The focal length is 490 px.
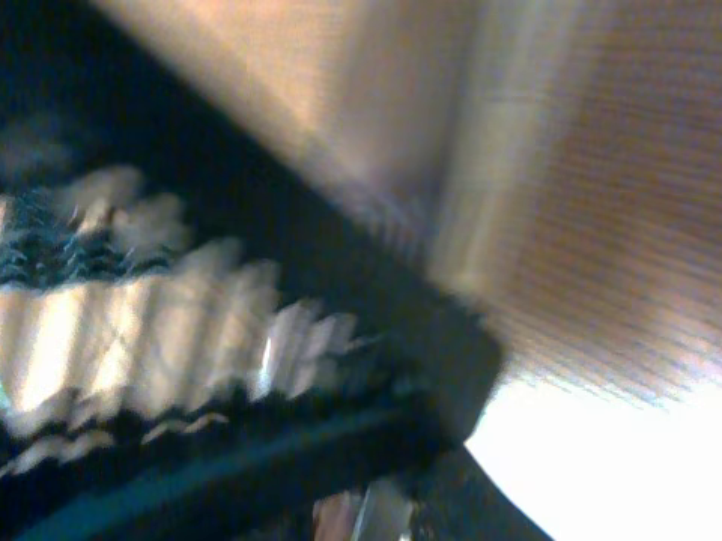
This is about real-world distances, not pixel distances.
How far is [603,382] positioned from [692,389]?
0.022 meters

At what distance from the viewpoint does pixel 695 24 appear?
5.60 inches

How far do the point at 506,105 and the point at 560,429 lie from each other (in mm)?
113

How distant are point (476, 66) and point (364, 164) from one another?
6.1 centimetres

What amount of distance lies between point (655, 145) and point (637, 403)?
0.251 feet

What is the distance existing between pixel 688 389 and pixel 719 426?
0.43 inches

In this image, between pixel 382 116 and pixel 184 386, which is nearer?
pixel 382 116

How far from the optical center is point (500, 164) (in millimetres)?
178

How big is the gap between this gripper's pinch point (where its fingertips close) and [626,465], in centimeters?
10.1

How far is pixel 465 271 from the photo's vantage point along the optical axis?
18.4 centimetres

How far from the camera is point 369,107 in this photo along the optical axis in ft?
0.717

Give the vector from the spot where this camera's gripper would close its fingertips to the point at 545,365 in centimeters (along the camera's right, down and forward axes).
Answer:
(6.5, -0.3, 6.9)

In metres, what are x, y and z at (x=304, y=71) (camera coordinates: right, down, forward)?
(-0.029, -0.102, 0.248)

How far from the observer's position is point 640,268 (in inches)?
5.83

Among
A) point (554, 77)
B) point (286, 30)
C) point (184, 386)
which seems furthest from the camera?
point (184, 386)

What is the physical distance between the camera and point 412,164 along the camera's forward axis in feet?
0.663

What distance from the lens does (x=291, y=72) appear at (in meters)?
0.254

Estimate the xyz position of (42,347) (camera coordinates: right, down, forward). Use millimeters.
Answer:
(-324, 79, 480)

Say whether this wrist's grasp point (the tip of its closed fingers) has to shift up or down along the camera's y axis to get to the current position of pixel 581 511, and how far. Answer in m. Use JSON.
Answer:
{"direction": "down", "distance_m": 0.041}

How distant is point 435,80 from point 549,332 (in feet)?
0.353

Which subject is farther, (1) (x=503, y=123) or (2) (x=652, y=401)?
(1) (x=503, y=123)

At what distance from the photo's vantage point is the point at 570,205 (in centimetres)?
16.2

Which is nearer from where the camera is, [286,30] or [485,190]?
[485,190]

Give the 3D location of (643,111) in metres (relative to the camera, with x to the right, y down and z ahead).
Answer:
(0.085, -0.048, 0.150)

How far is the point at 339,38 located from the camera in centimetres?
23.3

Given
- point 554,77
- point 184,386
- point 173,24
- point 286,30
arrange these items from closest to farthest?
point 554,77
point 286,30
point 184,386
point 173,24

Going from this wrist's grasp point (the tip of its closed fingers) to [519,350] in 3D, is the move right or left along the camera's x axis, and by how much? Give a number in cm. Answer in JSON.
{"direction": "right", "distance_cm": 5.9}
